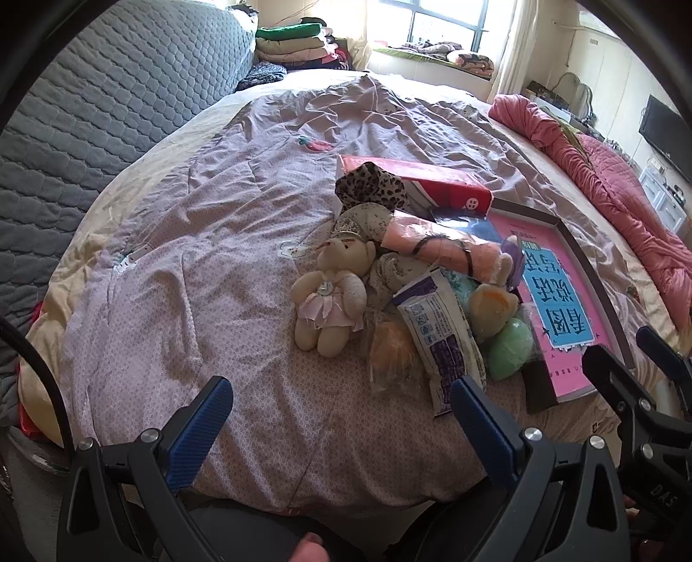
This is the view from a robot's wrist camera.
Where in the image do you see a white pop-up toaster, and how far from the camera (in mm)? I can't see the white pop-up toaster here.
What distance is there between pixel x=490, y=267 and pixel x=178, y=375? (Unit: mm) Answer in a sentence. The distance separating pixel x=490, y=267 and pixel x=178, y=375 is roughly 269 millimetres.
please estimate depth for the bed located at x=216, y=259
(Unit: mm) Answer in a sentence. The depth of the bed located at x=216, y=259 is 254 millimetres.
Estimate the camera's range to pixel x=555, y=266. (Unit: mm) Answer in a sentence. From where the picture was taken, pixel x=555, y=266 is about 309 millimetres away.
